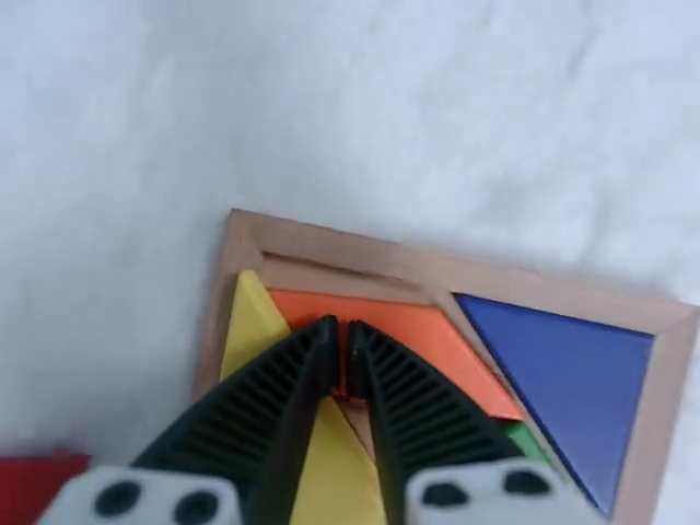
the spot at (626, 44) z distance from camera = 126 mm
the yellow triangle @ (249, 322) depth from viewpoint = 132 mm
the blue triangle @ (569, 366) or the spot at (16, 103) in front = the blue triangle @ (569, 366)
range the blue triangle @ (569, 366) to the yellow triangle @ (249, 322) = 82 mm
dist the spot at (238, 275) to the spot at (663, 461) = 117 mm
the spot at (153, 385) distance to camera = 142 mm
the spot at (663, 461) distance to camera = 123 mm
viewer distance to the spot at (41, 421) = 147 mm
